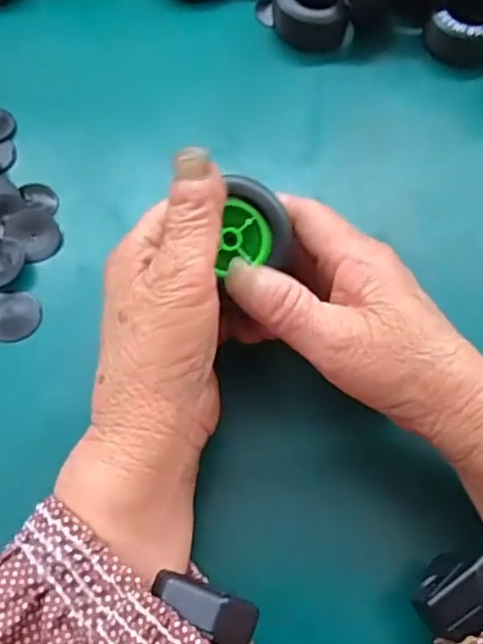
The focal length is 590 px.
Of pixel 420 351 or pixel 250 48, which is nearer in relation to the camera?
pixel 420 351

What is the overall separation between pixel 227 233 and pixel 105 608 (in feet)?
0.476

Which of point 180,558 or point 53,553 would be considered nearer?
point 53,553

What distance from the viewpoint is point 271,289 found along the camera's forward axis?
0.753 feet

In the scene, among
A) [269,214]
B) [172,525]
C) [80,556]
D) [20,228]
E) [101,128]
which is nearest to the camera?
[80,556]

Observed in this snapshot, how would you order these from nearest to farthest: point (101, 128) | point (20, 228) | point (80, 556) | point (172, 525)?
point (80, 556) → point (172, 525) → point (20, 228) → point (101, 128)

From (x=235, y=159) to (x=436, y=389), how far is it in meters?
0.196

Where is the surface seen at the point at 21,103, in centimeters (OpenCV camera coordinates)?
(-13.1, -13.0, 36.9)

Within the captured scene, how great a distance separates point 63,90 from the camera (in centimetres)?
37.7

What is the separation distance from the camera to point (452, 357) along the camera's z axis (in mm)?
214

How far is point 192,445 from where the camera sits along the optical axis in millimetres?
230

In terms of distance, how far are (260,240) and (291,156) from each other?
12.2 cm

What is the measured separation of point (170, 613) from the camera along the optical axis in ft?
0.580

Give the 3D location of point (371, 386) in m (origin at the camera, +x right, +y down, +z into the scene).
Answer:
(0.049, 0.024, 0.216)

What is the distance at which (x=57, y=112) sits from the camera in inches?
14.51

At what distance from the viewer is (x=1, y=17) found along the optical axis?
1.321 ft

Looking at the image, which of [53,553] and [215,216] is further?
[215,216]

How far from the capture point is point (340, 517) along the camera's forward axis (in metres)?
0.269

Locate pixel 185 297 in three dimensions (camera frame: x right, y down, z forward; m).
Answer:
(-0.020, -0.009, 0.216)

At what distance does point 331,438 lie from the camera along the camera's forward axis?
282 millimetres

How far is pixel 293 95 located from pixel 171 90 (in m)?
0.077

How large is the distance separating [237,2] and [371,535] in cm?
34.9

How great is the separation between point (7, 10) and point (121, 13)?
0.073 meters
